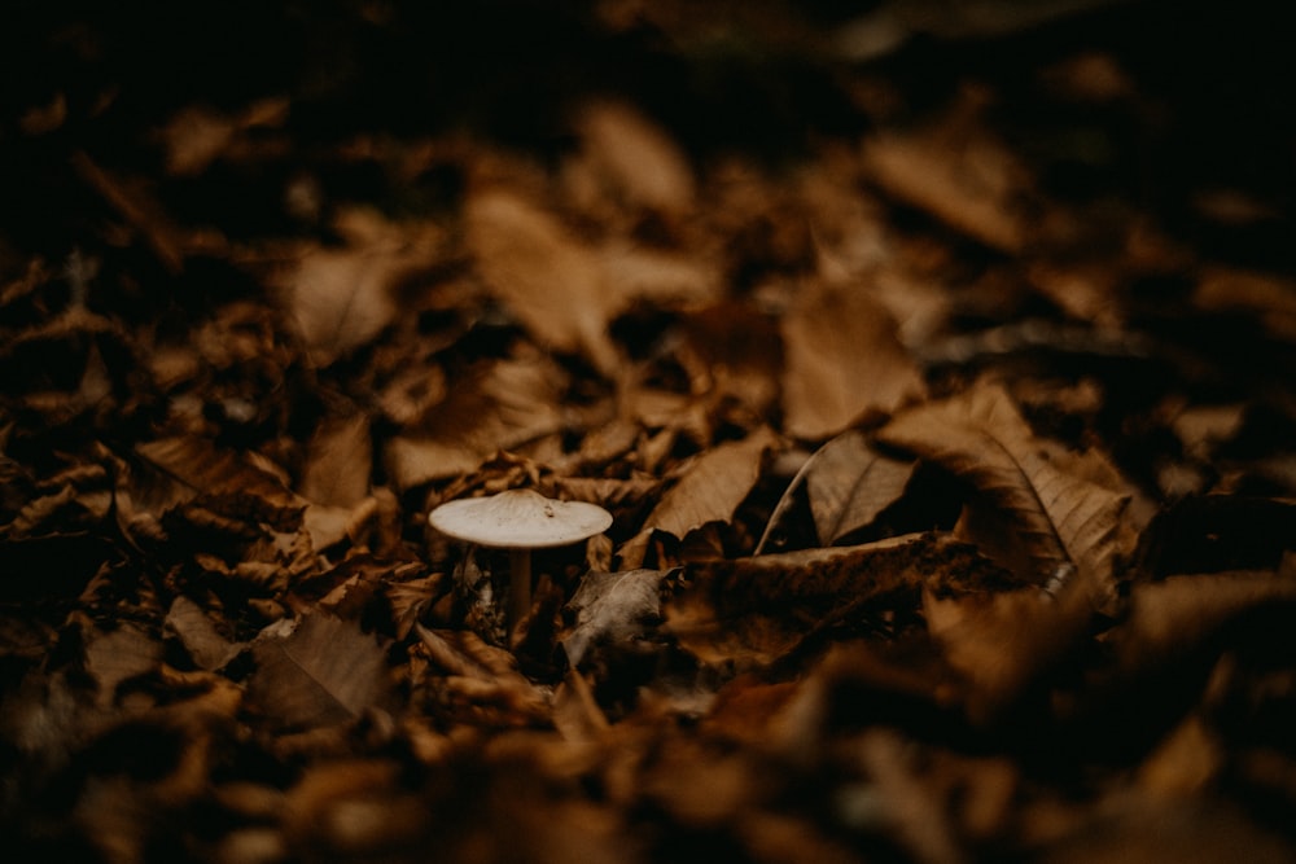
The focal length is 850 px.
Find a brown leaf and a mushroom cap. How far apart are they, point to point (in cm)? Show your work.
Brown leaf: pixel (811, 592), depth: about 20.3 cm
Mushroom cap: pixel (519, 521), depth: about 21.2 cm
Gap across the image: about 7.3 cm
Depth gap = 21.2 - 20.3 = 0.9 cm
Straight-line distance = sqrt(gap across the image^2 + depth gap^2) = sqrt(7.3^2 + 0.9^2) = 7.4 cm
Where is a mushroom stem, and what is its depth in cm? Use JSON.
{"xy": [519, 586], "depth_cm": 22.1}
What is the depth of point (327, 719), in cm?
18.4
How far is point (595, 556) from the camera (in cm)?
23.3
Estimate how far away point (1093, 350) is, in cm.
30.1
